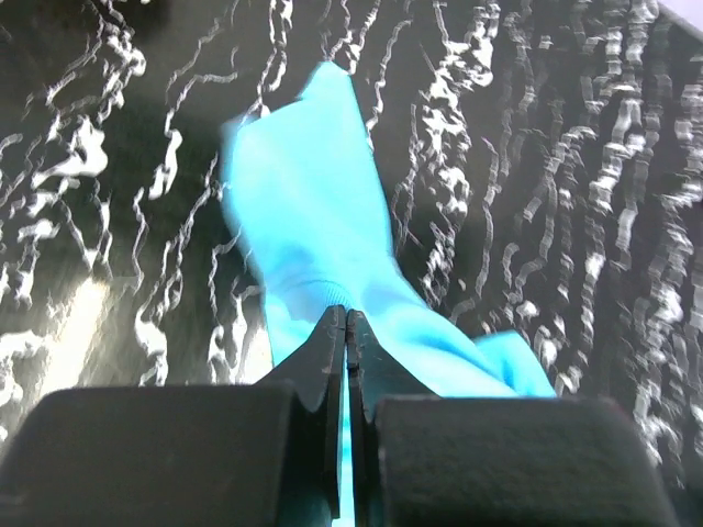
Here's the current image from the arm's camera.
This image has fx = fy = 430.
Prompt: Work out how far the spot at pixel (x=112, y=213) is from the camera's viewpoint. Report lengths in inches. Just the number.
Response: 12.0

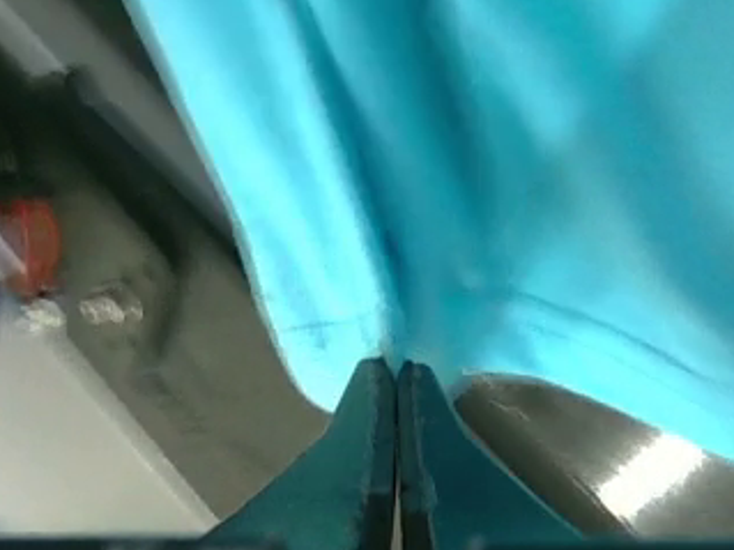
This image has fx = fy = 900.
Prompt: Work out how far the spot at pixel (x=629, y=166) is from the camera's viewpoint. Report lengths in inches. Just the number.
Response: 6.2

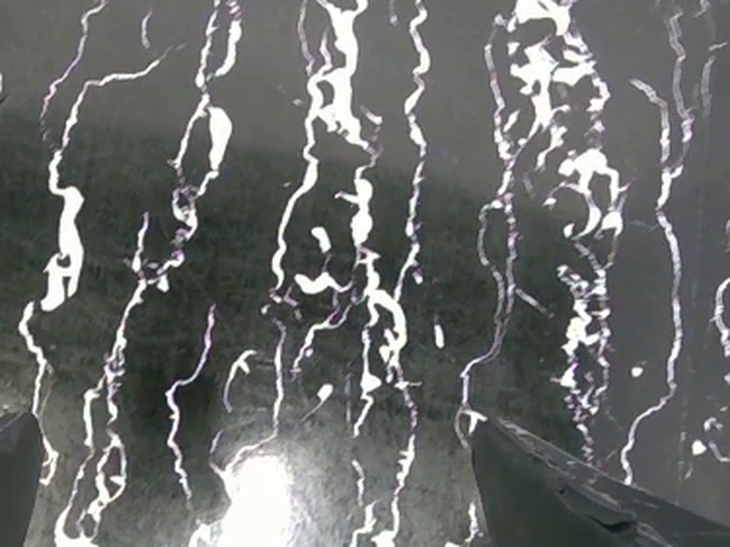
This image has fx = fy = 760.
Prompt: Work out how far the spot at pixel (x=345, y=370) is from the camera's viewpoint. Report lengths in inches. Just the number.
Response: 13.1

